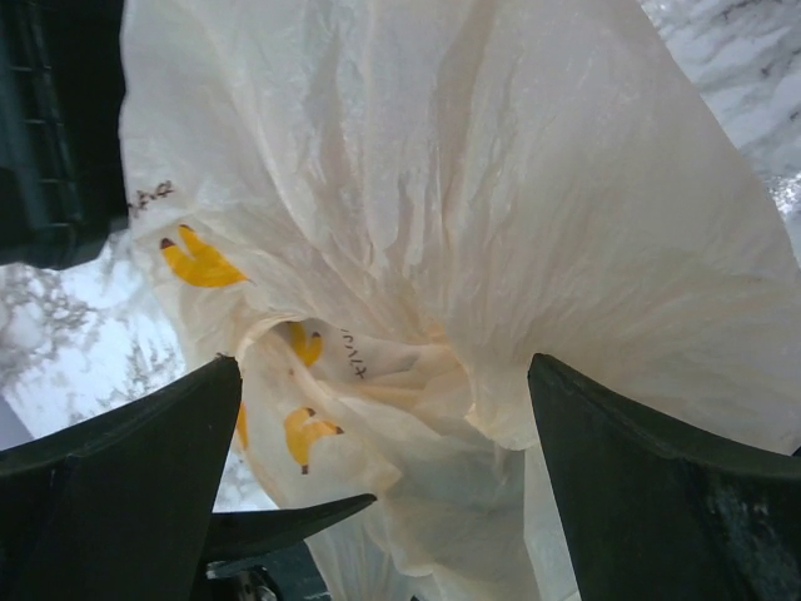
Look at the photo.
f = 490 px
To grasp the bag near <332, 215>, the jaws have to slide left.
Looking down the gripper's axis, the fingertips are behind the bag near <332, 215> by 0.06 m.
